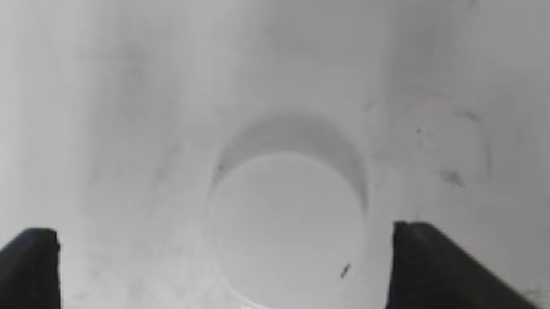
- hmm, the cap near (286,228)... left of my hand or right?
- Confirmed: right.
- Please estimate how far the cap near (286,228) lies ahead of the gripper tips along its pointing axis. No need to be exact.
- Roughly 38 mm ahead of the tips.
